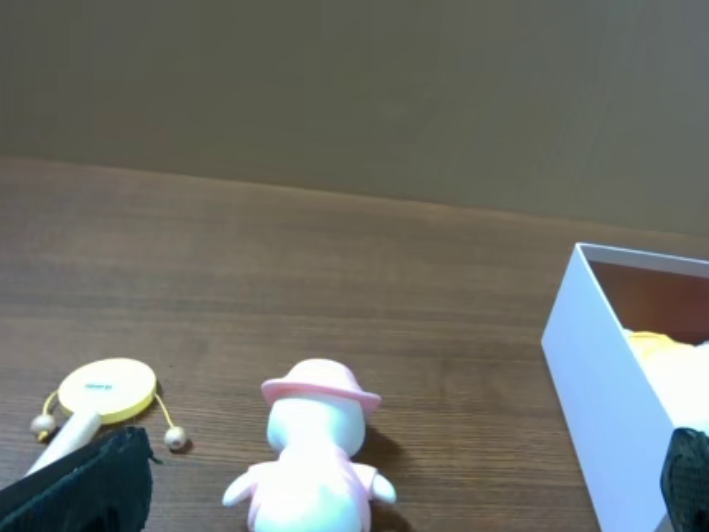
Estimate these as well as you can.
Prompt: In top-left-origin pixel coordinates, would checking whether the y of the duck toy at column 315, row 471 is below the y of the rattle drum at column 106, row 391 numerically return true?
Response: no

Prompt: If you removed whichever of the duck toy at column 315, row 471 or the rattle drum at column 106, row 391 is further left in the image, which would remain?
Response: the duck toy

Prompt: Discarding the one that sits higher in the picture, which of the duck toy at column 315, row 471 or the rattle drum at column 106, row 391 is kept?
Response: the duck toy

Prompt: Sliding the rattle drum at column 106, row 391 straight sideways out of the frame, which way is the shorter trip, right or left?
Response: left

